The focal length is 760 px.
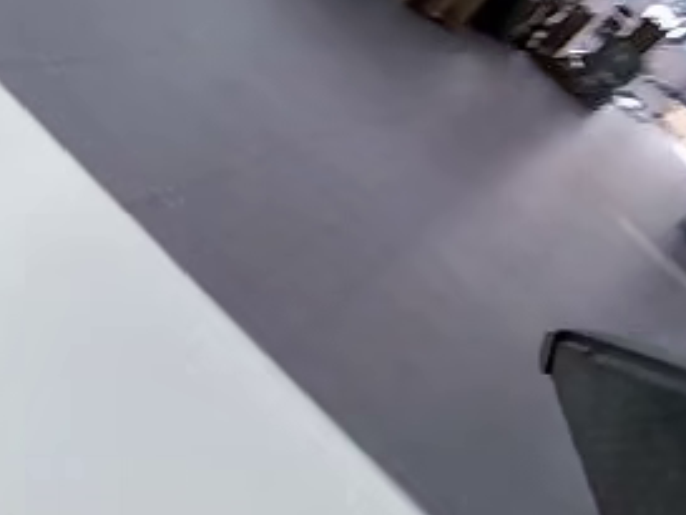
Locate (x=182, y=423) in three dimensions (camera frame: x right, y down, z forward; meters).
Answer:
(-0.066, 0.069, 0.308)

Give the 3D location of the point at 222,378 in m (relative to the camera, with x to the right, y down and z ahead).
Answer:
(-0.055, 0.055, 0.344)

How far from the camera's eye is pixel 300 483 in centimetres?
33.1

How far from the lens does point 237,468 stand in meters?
0.312

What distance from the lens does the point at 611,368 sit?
0.302ft

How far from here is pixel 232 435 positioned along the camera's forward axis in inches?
12.68

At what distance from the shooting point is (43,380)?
10.70 inches

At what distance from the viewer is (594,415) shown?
0.315ft

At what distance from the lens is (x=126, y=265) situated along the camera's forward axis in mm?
354

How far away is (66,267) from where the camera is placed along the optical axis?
32.3 centimetres

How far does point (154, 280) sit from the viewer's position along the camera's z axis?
36.1 centimetres

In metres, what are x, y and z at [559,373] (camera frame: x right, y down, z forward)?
(0.027, 0.015, 0.105)
